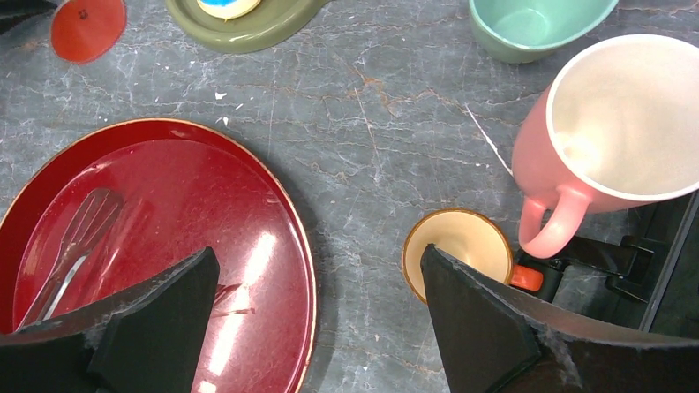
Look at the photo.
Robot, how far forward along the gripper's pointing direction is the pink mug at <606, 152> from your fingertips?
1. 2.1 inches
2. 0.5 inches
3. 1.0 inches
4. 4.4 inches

4.

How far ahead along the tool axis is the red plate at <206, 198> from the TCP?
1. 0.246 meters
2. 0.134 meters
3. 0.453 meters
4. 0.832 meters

2.

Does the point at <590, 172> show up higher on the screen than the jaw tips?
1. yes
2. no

1.

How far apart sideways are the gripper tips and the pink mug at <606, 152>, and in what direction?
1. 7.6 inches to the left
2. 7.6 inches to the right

2.

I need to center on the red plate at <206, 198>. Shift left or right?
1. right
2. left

2.

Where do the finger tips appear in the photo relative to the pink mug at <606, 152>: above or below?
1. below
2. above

1.

